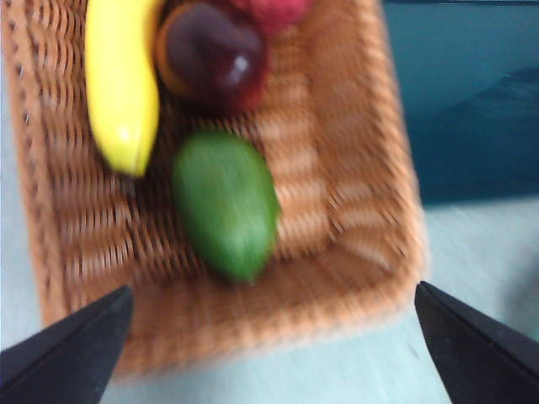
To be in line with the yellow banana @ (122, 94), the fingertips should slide 3.3 inches left.
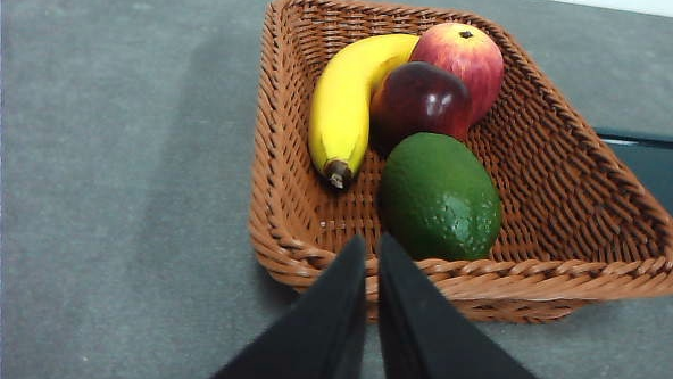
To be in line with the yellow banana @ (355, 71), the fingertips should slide 0.5 inches left.
